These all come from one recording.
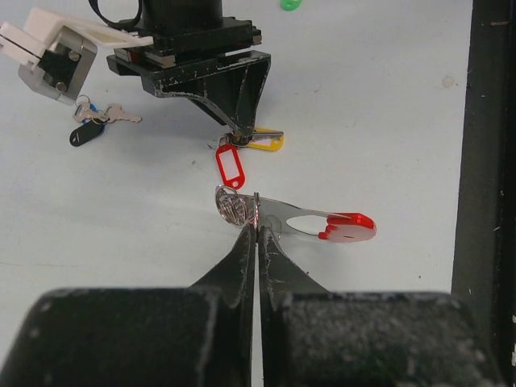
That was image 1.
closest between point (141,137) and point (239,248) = point (239,248)
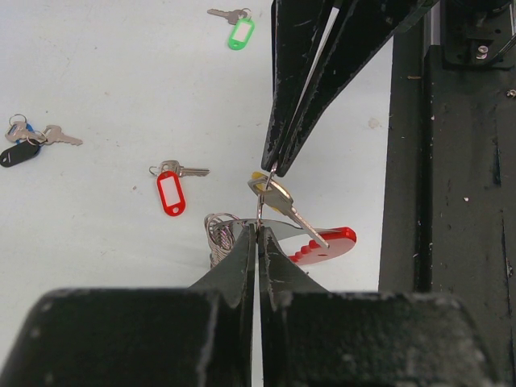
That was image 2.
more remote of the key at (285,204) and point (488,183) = point (488,183)
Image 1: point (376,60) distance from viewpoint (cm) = 31.0
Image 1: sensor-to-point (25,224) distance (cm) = 35.5
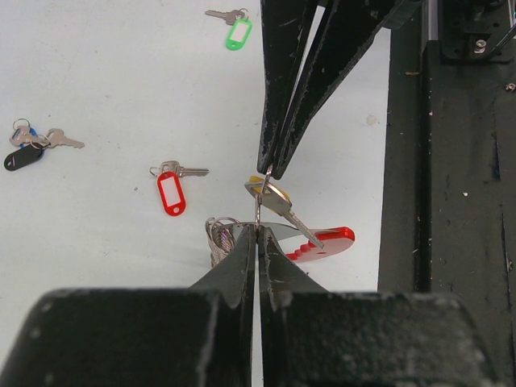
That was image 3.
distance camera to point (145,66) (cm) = 38.8
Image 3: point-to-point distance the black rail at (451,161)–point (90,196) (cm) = 36.9
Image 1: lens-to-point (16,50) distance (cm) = 17.0
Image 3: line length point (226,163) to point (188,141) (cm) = 5.2
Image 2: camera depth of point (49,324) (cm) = 3.3
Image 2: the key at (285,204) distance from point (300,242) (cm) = 14.6
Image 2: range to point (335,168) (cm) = 31.5
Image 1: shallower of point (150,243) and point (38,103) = point (150,243)
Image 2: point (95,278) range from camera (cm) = 29.5
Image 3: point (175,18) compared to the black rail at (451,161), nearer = black rail at (451,161)
